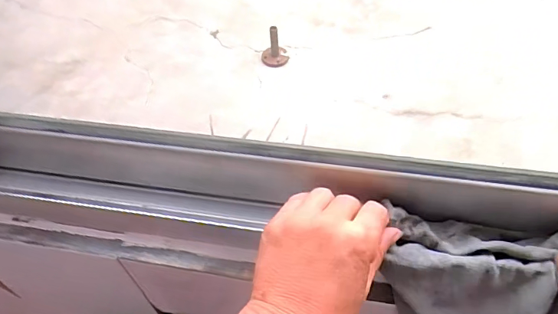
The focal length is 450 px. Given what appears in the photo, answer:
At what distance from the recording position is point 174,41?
2017mm

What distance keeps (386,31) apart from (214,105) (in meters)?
0.817

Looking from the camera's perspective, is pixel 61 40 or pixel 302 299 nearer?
pixel 302 299

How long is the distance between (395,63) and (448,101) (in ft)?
0.870

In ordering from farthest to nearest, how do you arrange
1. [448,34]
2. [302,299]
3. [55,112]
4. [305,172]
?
1. [448,34]
2. [55,112]
3. [305,172]
4. [302,299]

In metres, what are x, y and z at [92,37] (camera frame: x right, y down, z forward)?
(-0.855, -0.546, 2.055)

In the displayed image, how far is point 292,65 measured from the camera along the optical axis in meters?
1.850

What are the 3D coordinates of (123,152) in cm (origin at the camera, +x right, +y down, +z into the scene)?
(-14.3, -0.5, 41.2)

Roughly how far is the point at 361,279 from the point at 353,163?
9.4 cm

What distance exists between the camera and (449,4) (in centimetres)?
206.4

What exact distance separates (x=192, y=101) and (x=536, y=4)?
1.519 metres

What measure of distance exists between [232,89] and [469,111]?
0.897 metres

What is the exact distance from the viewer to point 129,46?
2.013 metres

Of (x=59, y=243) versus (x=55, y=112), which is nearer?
(x=59, y=243)

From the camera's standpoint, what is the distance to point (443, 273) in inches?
13.32

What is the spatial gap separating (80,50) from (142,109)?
1.903 feet

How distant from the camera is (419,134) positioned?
158.6 cm

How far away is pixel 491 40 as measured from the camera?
1831 millimetres

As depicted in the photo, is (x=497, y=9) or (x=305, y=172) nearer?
(x=305, y=172)

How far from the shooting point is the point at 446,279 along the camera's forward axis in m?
0.340

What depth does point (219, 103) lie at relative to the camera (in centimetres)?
173.0

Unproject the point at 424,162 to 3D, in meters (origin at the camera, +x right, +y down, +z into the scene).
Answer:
(0.109, 0.004, 0.336)

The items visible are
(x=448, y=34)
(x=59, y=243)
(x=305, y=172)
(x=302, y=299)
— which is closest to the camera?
(x=302, y=299)
